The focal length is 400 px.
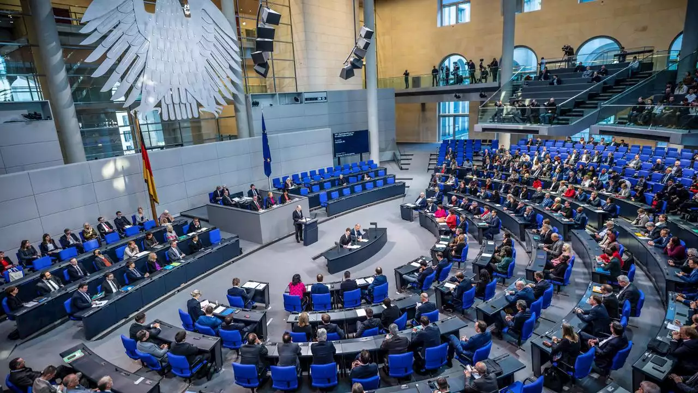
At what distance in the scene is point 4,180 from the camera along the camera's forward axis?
1173 cm

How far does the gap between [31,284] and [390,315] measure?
8.50 metres

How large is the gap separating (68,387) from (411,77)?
24.9 m

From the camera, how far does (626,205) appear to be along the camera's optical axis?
12672mm

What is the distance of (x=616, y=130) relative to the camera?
16234mm

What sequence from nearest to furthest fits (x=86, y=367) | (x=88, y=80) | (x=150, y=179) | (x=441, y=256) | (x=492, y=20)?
(x=86, y=367) → (x=441, y=256) → (x=150, y=179) → (x=88, y=80) → (x=492, y=20)

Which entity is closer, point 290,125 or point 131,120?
point 131,120

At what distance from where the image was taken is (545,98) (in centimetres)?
2016

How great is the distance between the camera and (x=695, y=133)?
13.1 meters

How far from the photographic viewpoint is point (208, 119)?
19.8 meters

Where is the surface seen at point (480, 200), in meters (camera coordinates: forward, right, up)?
(15.31, 5.06, -0.16)

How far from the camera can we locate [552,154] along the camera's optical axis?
19.3m

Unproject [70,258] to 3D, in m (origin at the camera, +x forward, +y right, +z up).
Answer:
(11.17, -7.83, -1.74)

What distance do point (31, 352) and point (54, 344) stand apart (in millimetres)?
382

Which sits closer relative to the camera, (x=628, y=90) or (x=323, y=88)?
(x=628, y=90)

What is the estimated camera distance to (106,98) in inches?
643

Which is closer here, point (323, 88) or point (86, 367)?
point (86, 367)

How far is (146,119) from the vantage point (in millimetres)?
17250

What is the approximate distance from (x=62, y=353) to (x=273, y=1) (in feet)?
65.7

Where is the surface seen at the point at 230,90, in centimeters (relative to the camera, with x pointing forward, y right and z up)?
(1756, -521, 468)

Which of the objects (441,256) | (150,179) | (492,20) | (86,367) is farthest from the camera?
(492,20)

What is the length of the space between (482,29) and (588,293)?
959 inches

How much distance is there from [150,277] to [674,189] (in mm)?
14708
